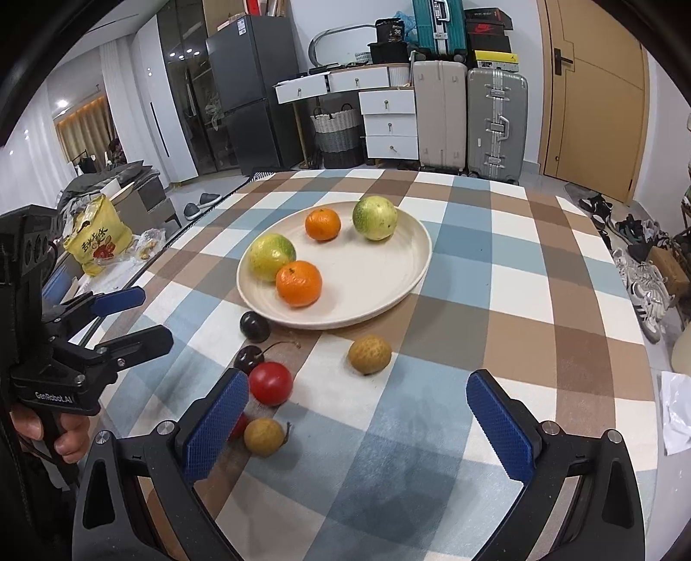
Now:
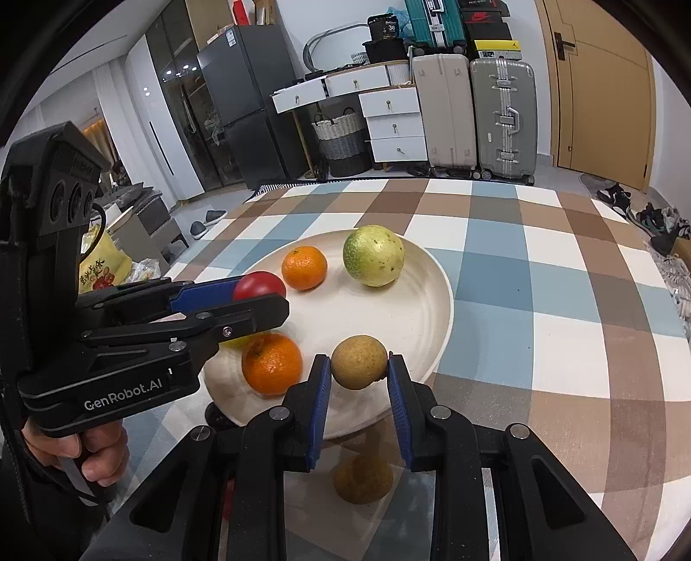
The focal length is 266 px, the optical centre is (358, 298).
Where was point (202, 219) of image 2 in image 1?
[196, 201]
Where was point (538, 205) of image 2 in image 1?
[507, 196]
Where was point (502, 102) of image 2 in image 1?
[494, 111]
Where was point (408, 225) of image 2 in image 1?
[399, 203]
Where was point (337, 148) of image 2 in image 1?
[332, 142]
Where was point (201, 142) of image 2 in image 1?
[199, 126]
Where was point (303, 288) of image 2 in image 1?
[321, 239]
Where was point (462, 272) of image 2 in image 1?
[439, 237]
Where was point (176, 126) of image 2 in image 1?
[177, 109]
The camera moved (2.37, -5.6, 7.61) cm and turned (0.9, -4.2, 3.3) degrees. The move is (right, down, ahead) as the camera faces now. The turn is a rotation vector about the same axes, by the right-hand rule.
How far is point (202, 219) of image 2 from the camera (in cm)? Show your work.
Match in image 1: (196, 201)
Lens distortion: too large to triangulate
Estimated depth ≈ 214.6 cm
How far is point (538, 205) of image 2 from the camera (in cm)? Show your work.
Match in image 1: (507, 196)
Lens distortion: too large to triangulate
Estimated depth ≈ 28.7 cm
